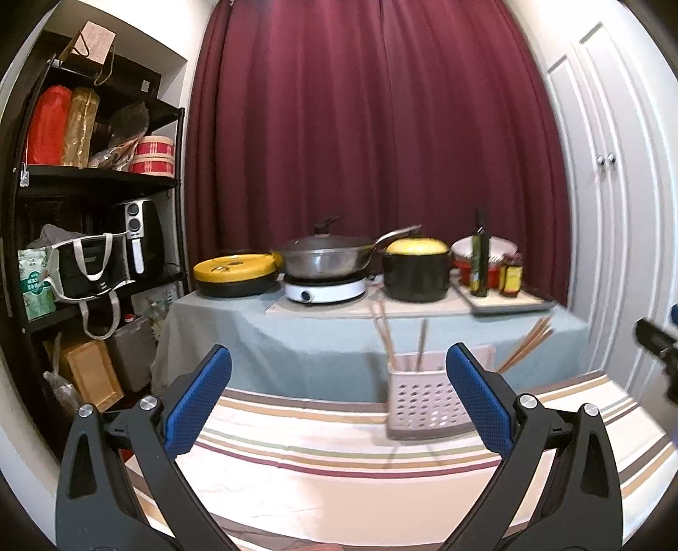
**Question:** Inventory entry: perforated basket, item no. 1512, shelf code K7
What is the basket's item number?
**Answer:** Item no. 1512

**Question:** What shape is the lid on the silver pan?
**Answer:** The lid is round and slightly domed.

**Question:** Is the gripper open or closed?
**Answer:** The gripper is open.

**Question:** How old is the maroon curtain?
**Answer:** Can't tell from the photo.

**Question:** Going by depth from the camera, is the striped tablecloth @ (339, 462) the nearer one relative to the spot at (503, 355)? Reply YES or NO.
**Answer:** YES

